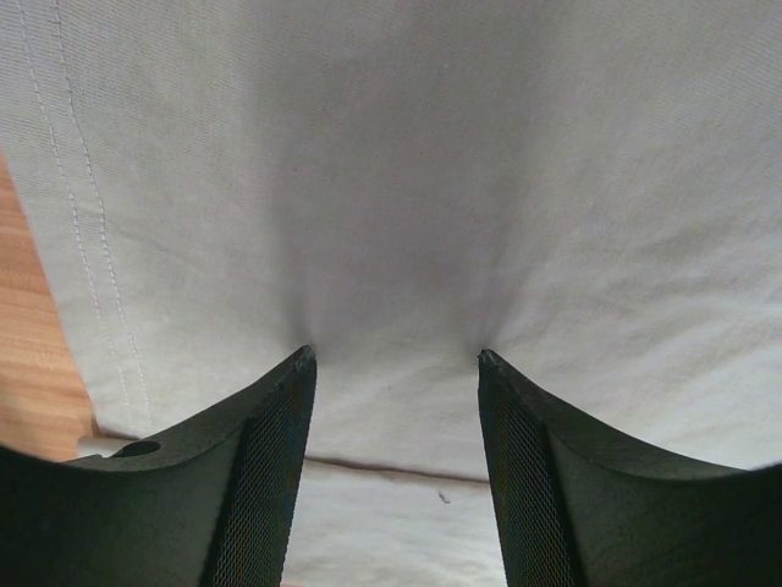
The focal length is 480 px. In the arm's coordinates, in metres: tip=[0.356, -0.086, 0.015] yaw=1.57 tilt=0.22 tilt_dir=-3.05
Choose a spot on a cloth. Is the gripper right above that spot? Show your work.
Cloth: at (397, 186)
Spot straight below the gripper: (396, 353)
Offset right in the image ≈ 0.001 m
Offset up in the image ≈ 0.058 m
Image right, in the arm's axes = (cos(yaw), sin(yaw)) = (cos(1.57), sin(1.57)) = (0.001, 1.000)
Image up, in the arm's axes = (-sin(yaw), cos(yaw)) = (-1.000, 0.001)
Move = offset right × image right + offset up × image up = 0.001 × (0.001, 1.000) + 0.058 × (-1.000, 0.001) = (-0.058, 0.001) m
Target = tip + move = (0.356, -0.086) + (-0.058, 0.001) = (0.298, -0.085) m
Distance to move = √((-0.058)² + 0.001²) = 0.058 m
Lined up (within 0.02 m)? 0.058 ≥ 0.02, so no
